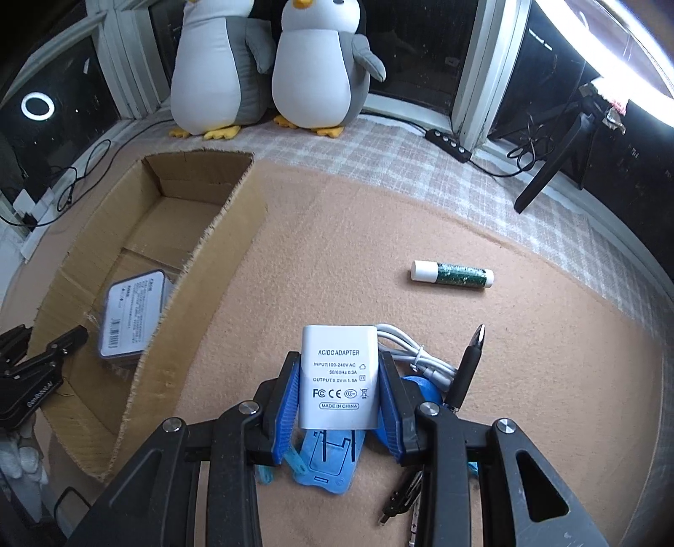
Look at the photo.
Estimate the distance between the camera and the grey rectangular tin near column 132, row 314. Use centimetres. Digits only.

15.1

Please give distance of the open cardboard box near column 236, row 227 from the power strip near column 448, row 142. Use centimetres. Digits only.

29.2

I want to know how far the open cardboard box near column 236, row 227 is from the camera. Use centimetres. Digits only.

17.2

